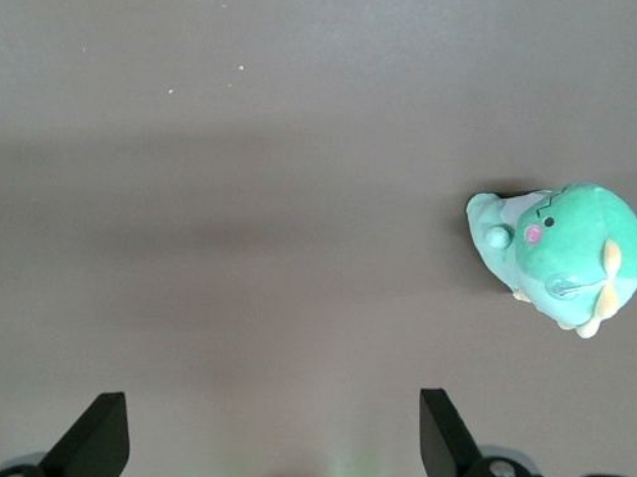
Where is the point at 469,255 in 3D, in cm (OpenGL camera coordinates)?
(17.8, -2.0, -59.1)

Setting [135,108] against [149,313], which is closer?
[135,108]

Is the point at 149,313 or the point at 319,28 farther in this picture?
the point at 149,313

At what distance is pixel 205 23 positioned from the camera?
0.50 m

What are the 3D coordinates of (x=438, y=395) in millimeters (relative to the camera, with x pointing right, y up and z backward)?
(34, -44, -142)

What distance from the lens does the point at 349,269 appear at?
59.5 cm

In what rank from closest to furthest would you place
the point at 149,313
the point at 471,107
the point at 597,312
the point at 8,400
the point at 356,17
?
the point at 597,312 < the point at 356,17 < the point at 471,107 < the point at 149,313 < the point at 8,400

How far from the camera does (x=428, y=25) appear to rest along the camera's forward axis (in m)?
0.50

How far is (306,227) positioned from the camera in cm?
57.5

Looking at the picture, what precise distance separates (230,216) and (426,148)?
23.4 centimetres

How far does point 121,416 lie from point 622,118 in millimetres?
583

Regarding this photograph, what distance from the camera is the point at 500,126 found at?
54.0 centimetres

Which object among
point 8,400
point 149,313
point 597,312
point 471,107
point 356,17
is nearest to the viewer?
point 597,312

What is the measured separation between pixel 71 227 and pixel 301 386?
34.6 cm

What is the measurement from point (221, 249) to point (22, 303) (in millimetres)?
260

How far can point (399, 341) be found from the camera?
629 mm

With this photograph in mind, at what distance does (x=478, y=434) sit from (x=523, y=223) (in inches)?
14.30

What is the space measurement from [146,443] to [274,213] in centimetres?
37.3

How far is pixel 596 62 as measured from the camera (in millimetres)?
518

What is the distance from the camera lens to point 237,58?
0.51 m

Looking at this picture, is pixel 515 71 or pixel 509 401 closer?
pixel 515 71

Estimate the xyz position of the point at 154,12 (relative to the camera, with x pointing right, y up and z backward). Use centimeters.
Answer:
(-16.8, 23.2, -49.3)

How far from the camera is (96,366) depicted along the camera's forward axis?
634 mm
